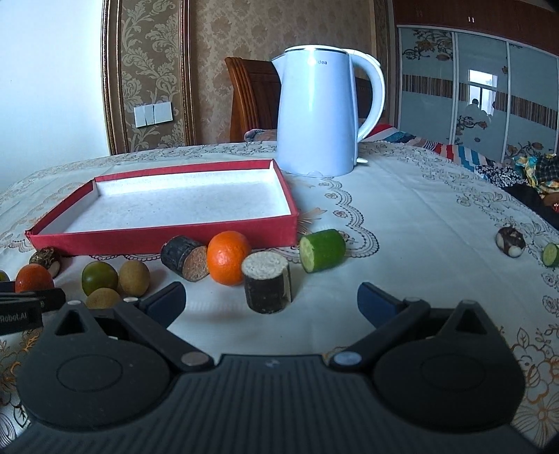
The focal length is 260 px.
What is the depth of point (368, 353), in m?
0.057
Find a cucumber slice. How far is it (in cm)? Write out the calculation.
Position in the image: (321, 249)
Opposite edges: (299, 256), (345, 244)
Apparent size = √((345 - 299)² + (256 - 244)²) = 48 px
Real size ≈ 4.1 cm
Distance = focal length × real size / apparent size = 260 × 4.1 / 48 = 22.2 cm
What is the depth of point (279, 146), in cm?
48.0
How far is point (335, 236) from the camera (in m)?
0.216
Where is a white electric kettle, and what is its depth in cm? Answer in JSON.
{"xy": [319, 131], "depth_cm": 42.5}
